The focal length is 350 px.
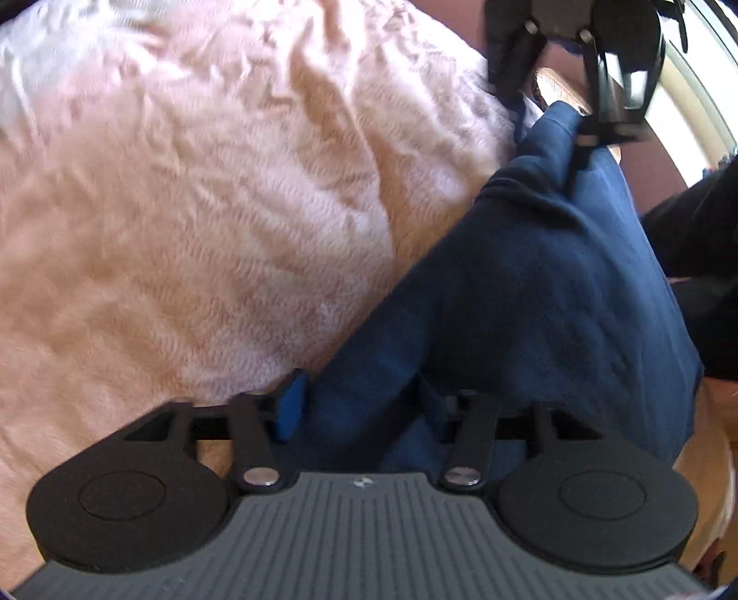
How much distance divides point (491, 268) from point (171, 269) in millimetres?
147

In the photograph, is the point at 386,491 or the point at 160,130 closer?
the point at 386,491

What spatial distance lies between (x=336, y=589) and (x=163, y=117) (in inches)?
8.24

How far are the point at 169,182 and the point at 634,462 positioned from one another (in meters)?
0.206

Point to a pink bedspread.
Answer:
[208,194]

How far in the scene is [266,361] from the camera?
0.153 meters

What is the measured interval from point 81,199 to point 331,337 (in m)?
0.152

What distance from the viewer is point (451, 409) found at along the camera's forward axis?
0.313ft

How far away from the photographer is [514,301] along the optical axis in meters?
0.143

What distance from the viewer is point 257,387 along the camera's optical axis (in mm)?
149

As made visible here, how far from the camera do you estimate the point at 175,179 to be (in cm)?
14.8

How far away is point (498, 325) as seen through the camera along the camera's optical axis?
0.143 meters

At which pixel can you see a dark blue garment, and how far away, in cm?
(531,296), 14.3 cm

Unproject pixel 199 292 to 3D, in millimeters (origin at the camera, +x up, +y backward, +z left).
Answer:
(3, -147, 75)

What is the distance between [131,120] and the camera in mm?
141

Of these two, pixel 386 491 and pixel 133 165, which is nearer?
pixel 386 491

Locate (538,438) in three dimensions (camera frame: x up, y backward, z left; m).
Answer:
(-0.033, -0.070, -0.042)

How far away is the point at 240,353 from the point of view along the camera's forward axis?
14.9 centimetres
